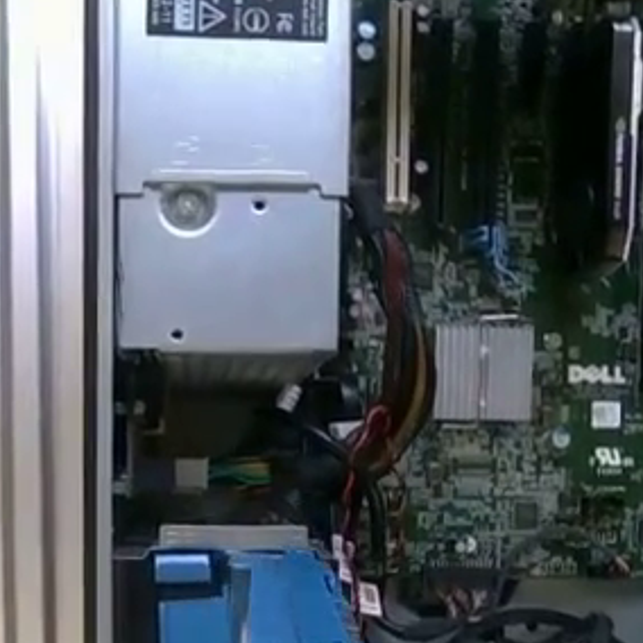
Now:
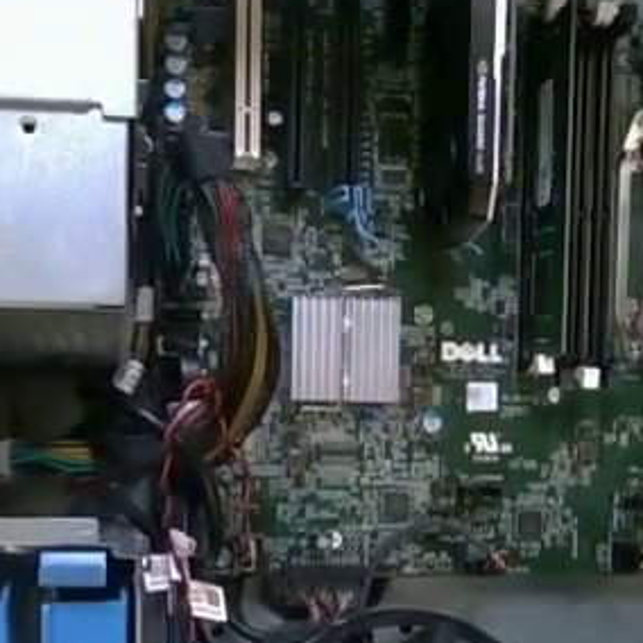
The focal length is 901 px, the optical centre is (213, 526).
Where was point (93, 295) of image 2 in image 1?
[312, 342]
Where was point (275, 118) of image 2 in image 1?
[421, 167]
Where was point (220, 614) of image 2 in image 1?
[377, 610]
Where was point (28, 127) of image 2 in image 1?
[259, 205]
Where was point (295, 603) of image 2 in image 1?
[432, 601]
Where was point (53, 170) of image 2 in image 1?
[279, 240]
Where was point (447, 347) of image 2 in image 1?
[573, 370]
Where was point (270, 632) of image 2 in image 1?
[411, 627]
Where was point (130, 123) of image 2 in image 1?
[342, 200]
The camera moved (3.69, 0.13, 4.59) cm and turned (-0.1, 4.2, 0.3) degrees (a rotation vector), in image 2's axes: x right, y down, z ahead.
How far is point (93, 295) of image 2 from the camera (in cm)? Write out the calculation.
In image 1: (312, 342)
Lens distortion: small
With the camera's turn undone = (312, 342) rotated by (0.1, -4.2, -0.3) degrees = (245, 341)
Parallax in x = 245 - 93 = 152 px
Pixels from centre = 245 - 213 = 32 px
Depth = (focal length × move right - pixels from centre × move ahead) / parallax = (901 × 3.69 - 32 × 4.59) / 152 = (3324.69 - 146.88) / 152 = 3177.81 / 152 = 20.9 cm
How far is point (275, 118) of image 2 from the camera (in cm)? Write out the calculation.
In image 1: (421, 167)
Lens distortion: small
With the camera's turn undone = (421, 167) rotated by (0.1, -4.2, -0.3) degrees = (351, 169)
Parallax in x = 351 - 275 = 76 px
Pixels from centre = 351 - 213 = 138 px
Depth = (focal length × move right - pixels from centre × move ahead) / parallax = (901 × 3.69 - 138 × 4.59) / 76 = (3324.69 - 633.42) / 76 = 2691.27 / 76 = 35.4 cm
